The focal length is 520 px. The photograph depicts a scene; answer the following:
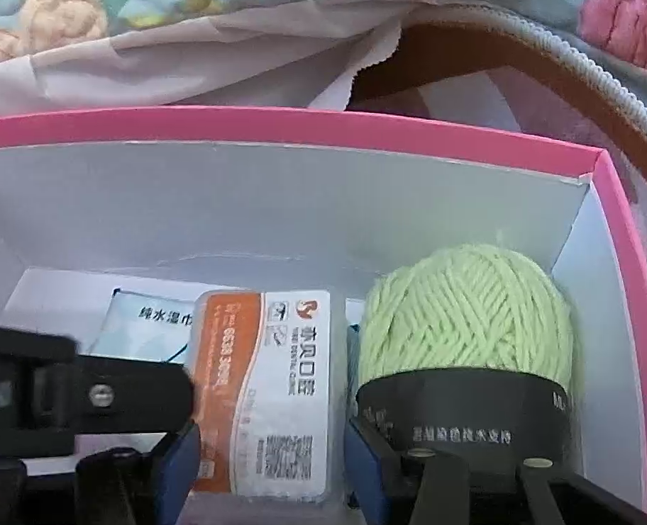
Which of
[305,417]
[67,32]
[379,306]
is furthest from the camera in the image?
[67,32]

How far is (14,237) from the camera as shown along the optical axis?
247 mm

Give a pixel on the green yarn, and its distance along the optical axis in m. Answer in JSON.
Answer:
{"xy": [467, 312], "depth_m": 0.159}

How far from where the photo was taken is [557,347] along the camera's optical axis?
0.523ft

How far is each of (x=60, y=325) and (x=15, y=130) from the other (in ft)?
0.346

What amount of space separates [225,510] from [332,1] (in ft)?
0.639

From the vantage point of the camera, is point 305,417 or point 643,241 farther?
point 643,241

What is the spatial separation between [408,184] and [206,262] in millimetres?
104

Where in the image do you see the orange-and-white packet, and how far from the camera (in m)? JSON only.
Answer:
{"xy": [262, 390], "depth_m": 0.170}

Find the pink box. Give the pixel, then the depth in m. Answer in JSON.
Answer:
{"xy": [251, 135], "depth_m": 0.180}

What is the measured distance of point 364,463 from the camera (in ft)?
0.359

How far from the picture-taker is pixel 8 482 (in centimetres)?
7.0

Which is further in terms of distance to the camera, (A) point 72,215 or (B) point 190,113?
(A) point 72,215

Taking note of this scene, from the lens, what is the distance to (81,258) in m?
0.256

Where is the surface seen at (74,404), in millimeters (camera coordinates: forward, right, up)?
(77, -41, -23)

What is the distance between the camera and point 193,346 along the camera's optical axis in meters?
0.186

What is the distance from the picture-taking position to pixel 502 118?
0.734ft

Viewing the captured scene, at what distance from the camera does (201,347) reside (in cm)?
18.4

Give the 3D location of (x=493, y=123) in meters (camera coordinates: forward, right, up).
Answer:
(0.232, 0.080, 0.065)

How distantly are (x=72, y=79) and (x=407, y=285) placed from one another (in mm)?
190
